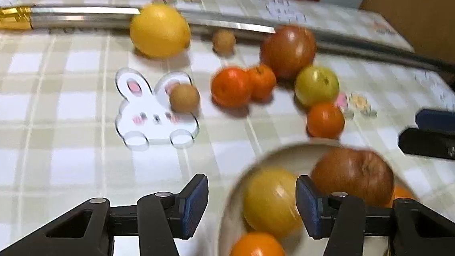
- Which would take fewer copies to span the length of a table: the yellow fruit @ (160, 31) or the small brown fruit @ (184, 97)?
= the yellow fruit
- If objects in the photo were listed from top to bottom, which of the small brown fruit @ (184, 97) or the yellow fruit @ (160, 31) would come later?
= the small brown fruit
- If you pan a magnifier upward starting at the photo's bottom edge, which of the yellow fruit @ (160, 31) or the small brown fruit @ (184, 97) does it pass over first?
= the small brown fruit
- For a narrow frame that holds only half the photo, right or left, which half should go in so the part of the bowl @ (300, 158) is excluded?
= left
